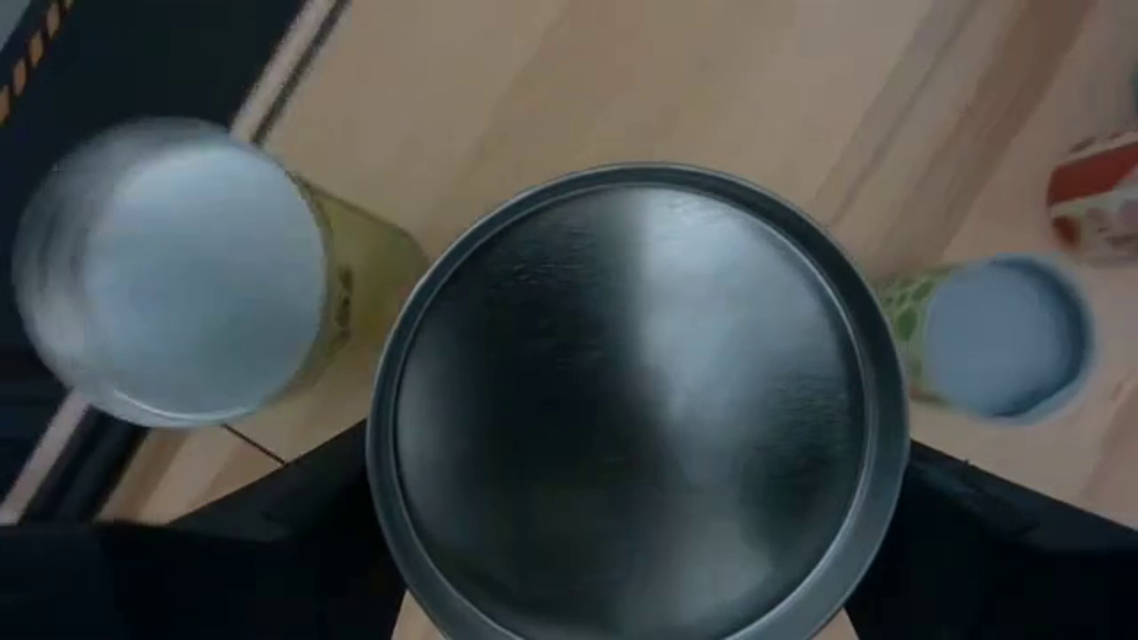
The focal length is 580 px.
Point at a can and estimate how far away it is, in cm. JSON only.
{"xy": [200, 269], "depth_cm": 12.0}
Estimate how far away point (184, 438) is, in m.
0.265
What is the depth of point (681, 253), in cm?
6.9
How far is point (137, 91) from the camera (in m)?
0.259
